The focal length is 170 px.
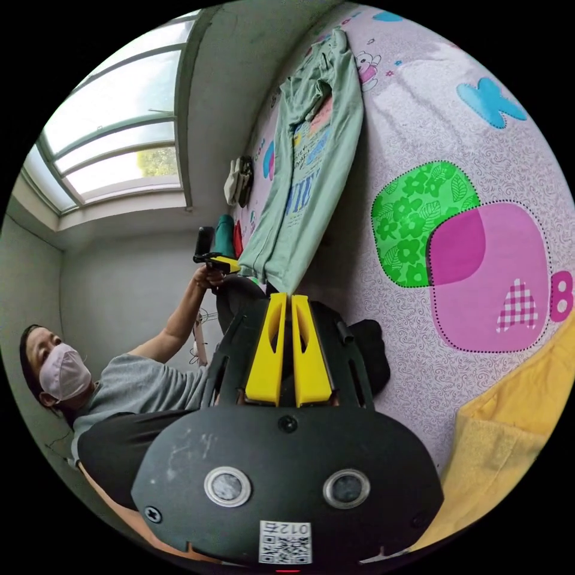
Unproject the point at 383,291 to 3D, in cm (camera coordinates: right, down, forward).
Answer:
(12.8, -0.1, 20.7)

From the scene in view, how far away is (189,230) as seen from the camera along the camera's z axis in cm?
193.2

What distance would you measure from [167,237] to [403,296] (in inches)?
99.28

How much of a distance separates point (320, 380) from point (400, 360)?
18.7cm

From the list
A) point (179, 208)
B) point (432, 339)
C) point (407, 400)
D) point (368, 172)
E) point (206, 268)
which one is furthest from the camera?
point (179, 208)

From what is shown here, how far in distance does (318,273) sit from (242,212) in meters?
0.938

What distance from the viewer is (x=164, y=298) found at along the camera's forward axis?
5.918 ft

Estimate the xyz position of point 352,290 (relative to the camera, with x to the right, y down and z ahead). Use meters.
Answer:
(0.102, -0.003, 0.259)

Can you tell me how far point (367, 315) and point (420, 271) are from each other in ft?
0.342

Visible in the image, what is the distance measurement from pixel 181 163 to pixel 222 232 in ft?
2.200

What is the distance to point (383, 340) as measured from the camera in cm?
21.0

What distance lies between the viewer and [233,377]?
2.45 inches

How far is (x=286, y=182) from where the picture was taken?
1.306ft

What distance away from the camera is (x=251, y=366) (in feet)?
0.223

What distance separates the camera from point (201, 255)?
17.99 inches

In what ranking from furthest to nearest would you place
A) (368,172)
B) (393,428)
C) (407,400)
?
(368,172), (407,400), (393,428)

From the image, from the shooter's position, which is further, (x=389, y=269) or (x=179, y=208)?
(x=179, y=208)

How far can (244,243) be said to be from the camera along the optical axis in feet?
3.392

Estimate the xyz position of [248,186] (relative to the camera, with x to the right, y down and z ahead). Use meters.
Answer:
(-0.224, -0.579, 0.799)

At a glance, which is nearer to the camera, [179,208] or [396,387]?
[396,387]

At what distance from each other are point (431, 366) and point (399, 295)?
9.7 cm

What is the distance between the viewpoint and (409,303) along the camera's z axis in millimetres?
172

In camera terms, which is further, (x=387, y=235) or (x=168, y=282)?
(x=168, y=282)
